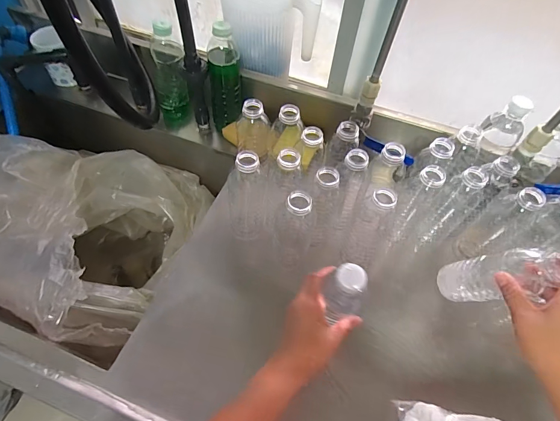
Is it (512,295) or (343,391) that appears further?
(343,391)

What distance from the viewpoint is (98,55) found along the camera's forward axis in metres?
0.780

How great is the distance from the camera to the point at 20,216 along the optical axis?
25.04 inches

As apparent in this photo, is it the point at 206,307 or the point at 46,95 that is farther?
the point at 46,95

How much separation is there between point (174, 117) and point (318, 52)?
336mm

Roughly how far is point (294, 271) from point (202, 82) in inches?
15.17

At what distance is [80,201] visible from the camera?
69.3 centimetres

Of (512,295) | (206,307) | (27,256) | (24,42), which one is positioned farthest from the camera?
(24,42)

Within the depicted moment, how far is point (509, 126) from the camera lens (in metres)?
0.524

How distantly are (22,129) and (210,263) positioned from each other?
0.566 meters

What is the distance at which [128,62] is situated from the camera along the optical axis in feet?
2.223

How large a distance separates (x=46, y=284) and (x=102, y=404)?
0.219m

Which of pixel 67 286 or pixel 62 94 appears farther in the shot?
pixel 62 94

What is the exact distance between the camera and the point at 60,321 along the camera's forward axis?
55.0cm

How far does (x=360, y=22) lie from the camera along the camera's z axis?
63.3 centimetres

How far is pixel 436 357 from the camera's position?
0.507 m

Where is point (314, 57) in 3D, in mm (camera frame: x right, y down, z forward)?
(73, -326, 734)

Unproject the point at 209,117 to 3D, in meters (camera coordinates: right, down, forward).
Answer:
(-0.147, -0.193, 0.718)

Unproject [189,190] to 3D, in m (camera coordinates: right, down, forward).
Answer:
(-0.201, -0.043, 0.762)

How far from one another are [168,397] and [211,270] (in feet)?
0.615

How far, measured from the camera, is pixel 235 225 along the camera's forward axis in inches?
23.19

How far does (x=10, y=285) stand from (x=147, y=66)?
494mm

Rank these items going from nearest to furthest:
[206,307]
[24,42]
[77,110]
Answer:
[206,307], [24,42], [77,110]
